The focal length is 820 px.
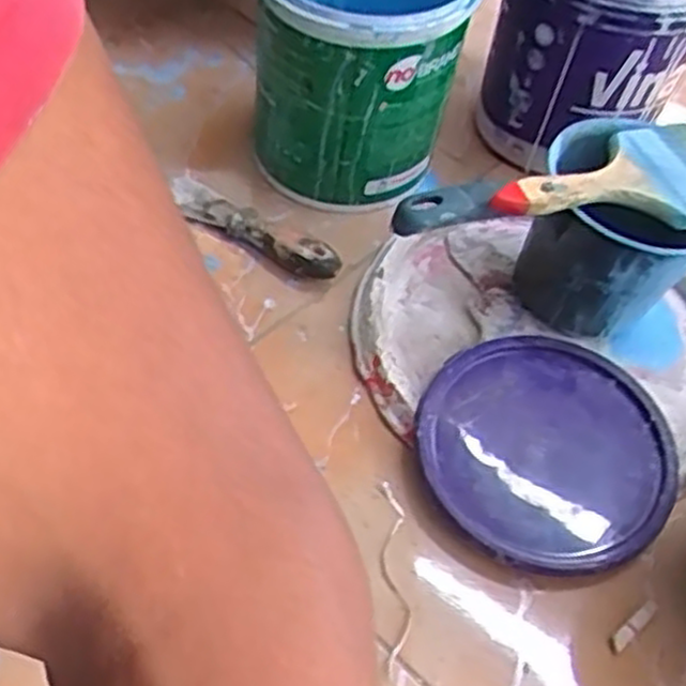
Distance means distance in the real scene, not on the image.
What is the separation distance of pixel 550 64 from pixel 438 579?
439 millimetres

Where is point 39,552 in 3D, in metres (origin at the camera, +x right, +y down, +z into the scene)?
(-0.049, 0.034, 0.126)

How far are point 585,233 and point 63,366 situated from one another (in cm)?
53.3

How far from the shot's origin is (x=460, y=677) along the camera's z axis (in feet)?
1.741

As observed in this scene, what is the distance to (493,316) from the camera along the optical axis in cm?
70.4

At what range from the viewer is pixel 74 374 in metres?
0.126

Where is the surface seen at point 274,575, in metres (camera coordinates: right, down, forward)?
(-0.013, 0.043, 0.147)

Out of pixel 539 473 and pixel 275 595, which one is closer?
pixel 275 595

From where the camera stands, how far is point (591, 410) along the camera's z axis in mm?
634

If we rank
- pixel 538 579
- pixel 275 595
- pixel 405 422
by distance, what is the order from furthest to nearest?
pixel 405 422 → pixel 538 579 → pixel 275 595

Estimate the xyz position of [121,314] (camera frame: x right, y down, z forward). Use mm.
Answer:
(-37, -5, 134)

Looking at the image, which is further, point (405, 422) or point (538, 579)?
point (405, 422)

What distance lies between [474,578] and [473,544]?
24 mm

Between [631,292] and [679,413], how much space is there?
109 millimetres

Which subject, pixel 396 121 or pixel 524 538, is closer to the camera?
pixel 524 538

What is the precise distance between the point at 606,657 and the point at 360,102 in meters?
0.451

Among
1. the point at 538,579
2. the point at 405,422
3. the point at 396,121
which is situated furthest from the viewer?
the point at 396,121

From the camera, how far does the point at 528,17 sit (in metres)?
0.745

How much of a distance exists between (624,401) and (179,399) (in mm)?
549

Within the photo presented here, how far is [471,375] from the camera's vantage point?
2.078 ft

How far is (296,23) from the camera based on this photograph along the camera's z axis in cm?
65.5

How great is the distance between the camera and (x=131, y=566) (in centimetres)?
13.3

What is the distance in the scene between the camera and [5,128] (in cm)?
11.9
